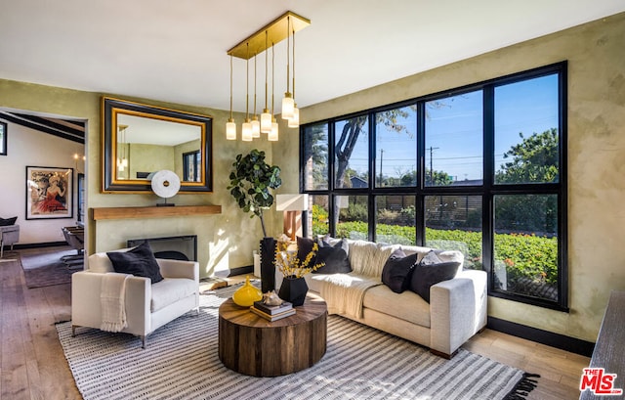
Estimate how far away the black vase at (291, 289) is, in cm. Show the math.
Edges: (294, 275), (294, 307)
Real size ≈ 27.9 cm
Size in the image = 307 - 275 = 32 px
Focal length ≈ 340 px
Depth = focal length * real size / size in the image = 340 * 27.9 / 32 = 296.4 cm
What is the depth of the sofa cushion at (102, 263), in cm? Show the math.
Edges: (87, 267), (113, 267)
Real size ≈ 26.5 cm
Size in the image = 113 - 87 = 26 px
Depth = focal length * real size / size in the image = 340 * 26.5 / 26 = 346.5 cm
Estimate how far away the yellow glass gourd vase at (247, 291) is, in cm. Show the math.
Edges: (235, 304), (255, 286)
Real size ≈ 23.9 cm
Size in the image = sqrt((255 - 235)^2 + (304 - 286)^2) = 27 px
Depth = focal length * real size / size in the image = 340 * 23.9 / 27 = 301.0 cm
